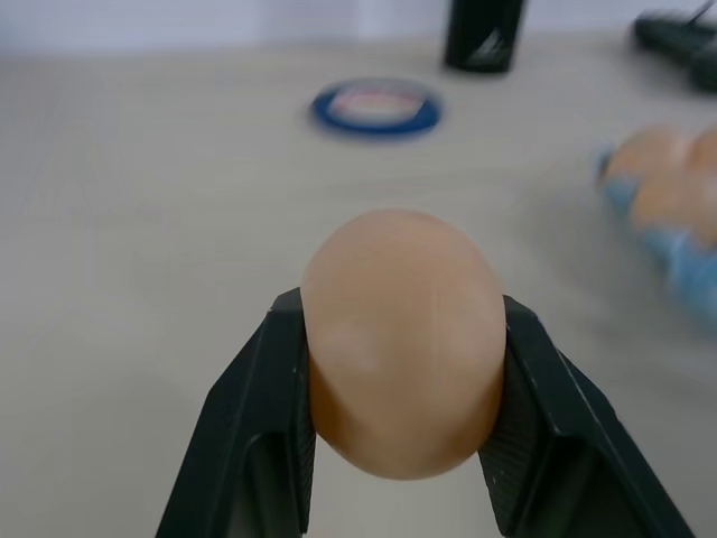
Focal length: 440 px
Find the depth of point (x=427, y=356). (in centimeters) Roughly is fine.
6cm
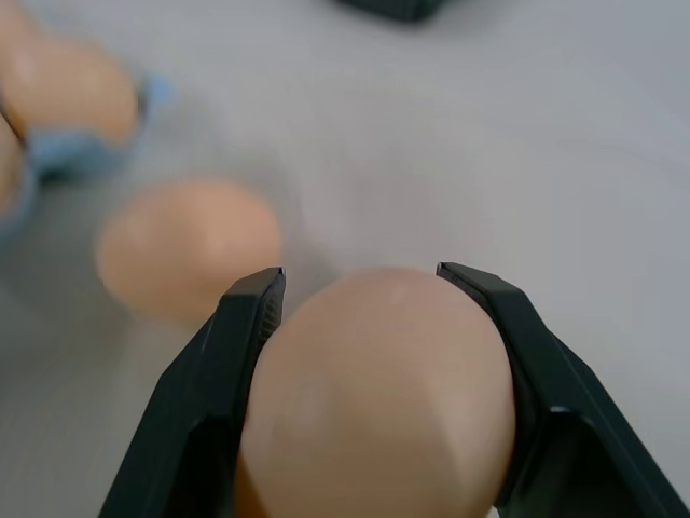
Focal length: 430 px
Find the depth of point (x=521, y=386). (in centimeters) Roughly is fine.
6cm
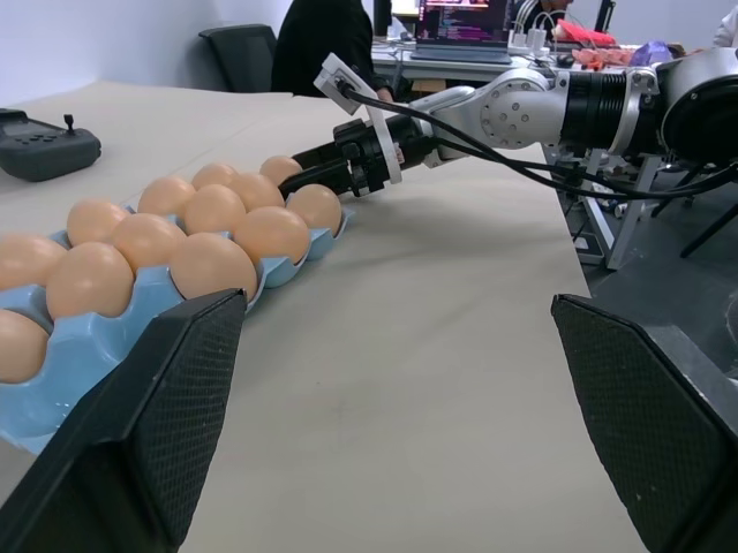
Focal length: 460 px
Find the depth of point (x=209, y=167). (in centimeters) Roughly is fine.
32cm
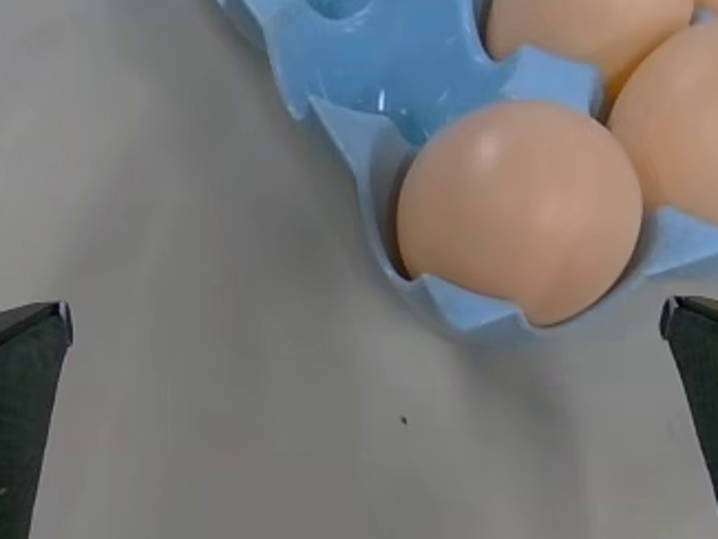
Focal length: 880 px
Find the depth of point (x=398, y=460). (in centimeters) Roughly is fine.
15cm
